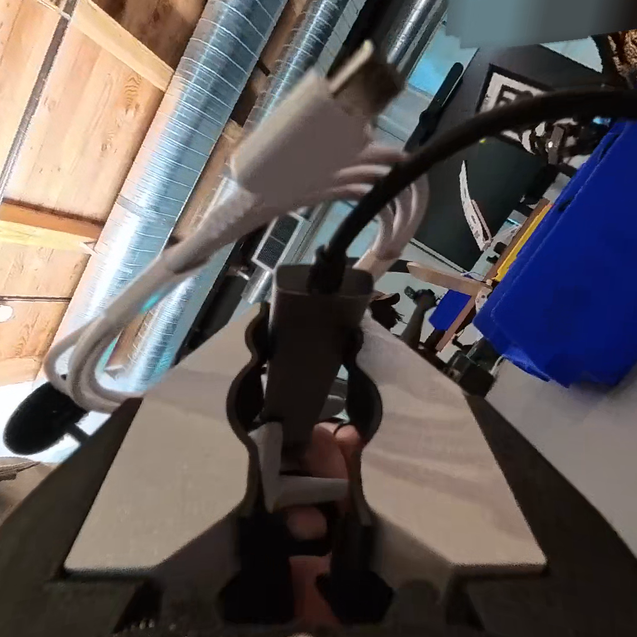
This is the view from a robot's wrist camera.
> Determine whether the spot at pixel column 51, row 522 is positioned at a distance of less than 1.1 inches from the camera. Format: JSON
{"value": false}
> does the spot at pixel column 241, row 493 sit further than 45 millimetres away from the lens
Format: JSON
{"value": true}
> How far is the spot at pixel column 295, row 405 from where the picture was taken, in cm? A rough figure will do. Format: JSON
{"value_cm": 14}
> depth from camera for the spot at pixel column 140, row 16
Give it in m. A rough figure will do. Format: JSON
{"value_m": 2.99}
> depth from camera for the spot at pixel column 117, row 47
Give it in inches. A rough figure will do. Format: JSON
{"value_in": 106}
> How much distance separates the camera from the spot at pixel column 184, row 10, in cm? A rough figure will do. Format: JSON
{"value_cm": 325}
